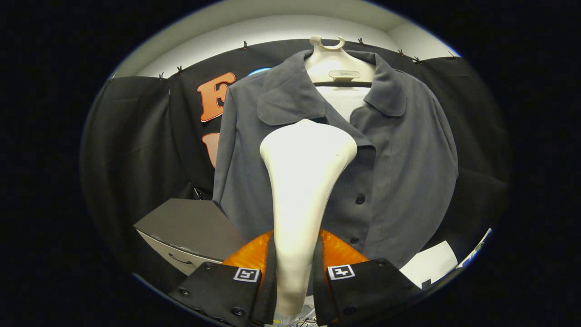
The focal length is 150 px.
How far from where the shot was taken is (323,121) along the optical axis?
0.575 feet

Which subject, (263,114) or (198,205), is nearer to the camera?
(263,114)

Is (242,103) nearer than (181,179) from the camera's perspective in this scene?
Yes

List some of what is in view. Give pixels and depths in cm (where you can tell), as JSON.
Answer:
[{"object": "white sheet", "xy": [428, 265]}, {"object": "white hanger", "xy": [333, 63]}, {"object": "white garment steamer", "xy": [304, 181], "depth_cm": 11.4}, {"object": "grey button-up shirt", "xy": [400, 164], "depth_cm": 18.1}]

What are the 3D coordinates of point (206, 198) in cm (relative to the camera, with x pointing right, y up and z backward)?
(-70.8, -27.0, -103.3)

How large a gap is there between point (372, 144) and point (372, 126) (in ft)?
0.105

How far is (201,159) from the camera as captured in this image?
936 millimetres

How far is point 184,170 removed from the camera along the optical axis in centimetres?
91.8

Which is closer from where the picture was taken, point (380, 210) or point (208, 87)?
point (380, 210)

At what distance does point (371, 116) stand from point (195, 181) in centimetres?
120.9

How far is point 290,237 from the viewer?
10.4 centimetres

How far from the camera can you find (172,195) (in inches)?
30.05

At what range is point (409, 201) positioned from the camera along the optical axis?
18.9 cm

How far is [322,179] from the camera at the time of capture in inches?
4.57

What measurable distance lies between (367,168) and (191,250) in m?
0.432

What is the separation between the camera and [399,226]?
200mm

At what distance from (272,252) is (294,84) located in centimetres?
21.6

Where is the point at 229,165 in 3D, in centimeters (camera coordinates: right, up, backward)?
(-9.4, 0.7, -20.0)
